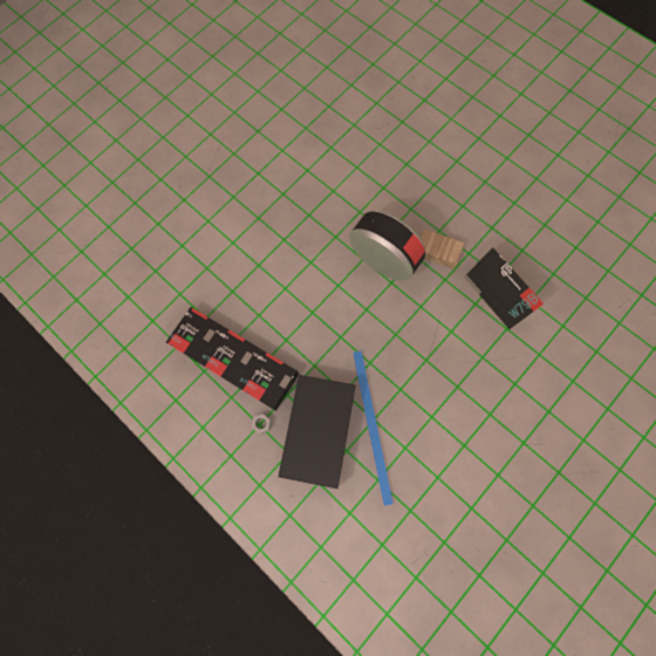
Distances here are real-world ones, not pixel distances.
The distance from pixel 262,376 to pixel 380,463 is 16 centimetres.
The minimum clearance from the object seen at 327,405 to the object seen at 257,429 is 2 centimetres.
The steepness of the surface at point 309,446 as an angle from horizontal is 0°.
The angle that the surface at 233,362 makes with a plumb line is 90°.
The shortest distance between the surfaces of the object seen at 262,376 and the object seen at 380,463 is 7 centimetres.
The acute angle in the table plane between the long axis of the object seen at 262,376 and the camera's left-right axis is 31°.
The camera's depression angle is 75°.
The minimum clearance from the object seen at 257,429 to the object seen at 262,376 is 1 centimetre.
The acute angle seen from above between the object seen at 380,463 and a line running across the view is 80°.
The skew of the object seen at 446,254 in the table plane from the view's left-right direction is 22°.
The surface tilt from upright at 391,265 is 0°.
